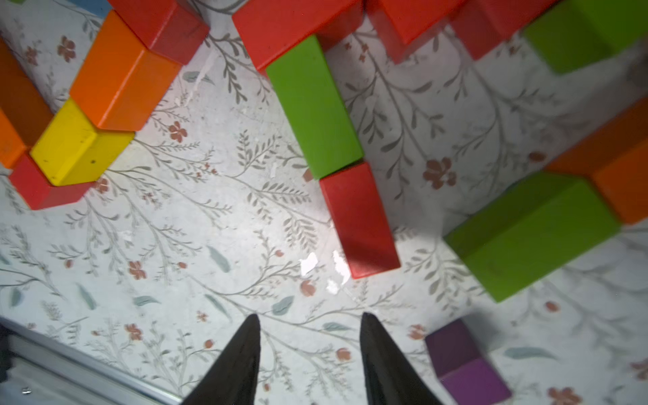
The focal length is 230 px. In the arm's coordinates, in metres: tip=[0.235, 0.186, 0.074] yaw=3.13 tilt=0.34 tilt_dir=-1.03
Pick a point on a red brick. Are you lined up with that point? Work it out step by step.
Red brick: pixel (360, 218)
Spot straight below the gripper: (333, 258)
Gap right in the image ~ 0.018 m
Gap up in the image ~ 0.035 m
Image right, in the arm's axes = (cos(yaw), sin(yaw)) = (cos(3.13), sin(3.13)) = (-1.000, 0.012)
Image up, in the arm's axes = (-sin(yaw), cos(yaw)) = (-0.012, -1.000)
Move = gap right * image right + gap up * image up = 0.018 * (-1.000, 0.012) + 0.035 * (-0.012, -1.000) = (-0.018, -0.035) m
Target = tip + move = (0.235, 0.186) + (-0.018, -0.035) = (0.217, 0.151) m
Distance to move = sqrt((-0.018)**2 + (-0.035)**2) = 0.039 m
Lined up (within 0.02 m)? 0.039 >= 0.02, so no
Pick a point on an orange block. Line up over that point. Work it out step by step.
Orange block: pixel (122, 73)
Spot straight below the gripper: (333, 258)
Gap right in the image ~ -0.122 m
Gap up in the image ~ 0.110 m
Image right, in the arm's axes = (cos(yaw), sin(yaw)) = (cos(3.13), sin(3.13)) = (-1.000, 0.012)
Image up, in the arm's axes = (-sin(yaw), cos(yaw)) = (-0.012, -1.000)
Move = gap right * image right + gap up * image up = -0.122 * (-1.000, 0.012) + 0.110 * (-0.012, -1.000) = (0.121, -0.111) m
Target = tip + move = (0.235, 0.186) + (0.121, -0.111) = (0.356, 0.075) m
Distance to move = sqrt(0.121**2 + (-0.111)**2) = 0.164 m
Lined up before moving (within 0.02 m)? 0.164 >= 0.02, so no
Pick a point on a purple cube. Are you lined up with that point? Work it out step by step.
Purple cube: pixel (466, 365)
Spot straight below the gripper: (333, 258)
Gap right in the image ~ 0.079 m
Gap up in the image ~ -0.041 m
Image right, in the arm's axes = (cos(yaw), sin(yaw)) = (cos(3.13), sin(3.13)) = (-1.000, 0.012)
Image up, in the arm's axes = (-sin(yaw), cos(yaw)) = (-0.012, -1.000)
Move = gap right * image right + gap up * image up = 0.079 * (-1.000, 0.012) + (-0.041) * (-0.012, -1.000) = (-0.079, 0.042) m
Target = tip + move = (0.235, 0.186) + (-0.079, 0.042) = (0.156, 0.228) m
Distance to move = sqrt((-0.079)**2 + 0.042**2) = 0.089 m
Lined up (within 0.02 m)? 0.089 >= 0.02, so no
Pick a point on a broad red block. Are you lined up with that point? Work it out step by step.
Broad red block: pixel (291, 27)
Spot straight below the gripper: (333, 258)
Gap right in the image ~ -0.019 m
Gap up in the image ~ 0.123 m
Image right, in the arm's axes = (cos(yaw), sin(yaw)) = (cos(3.13), sin(3.13)) = (-1.000, 0.012)
Image up, in the arm's axes = (-sin(yaw), cos(yaw)) = (-0.012, -1.000)
Move = gap right * image right + gap up * image up = -0.019 * (-1.000, 0.012) + 0.123 * (-0.012, -1.000) = (0.018, -0.123) m
Target = tip + move = (0.235, 0.186) + (0.018, -0.123) = (0.253, 0.063) m
Distance to move = sqrt(0.018**2 + (-0.123)**2) = 0.124 m
Lined up (within 0.02 m)? 0.124 >= 0.02, so no
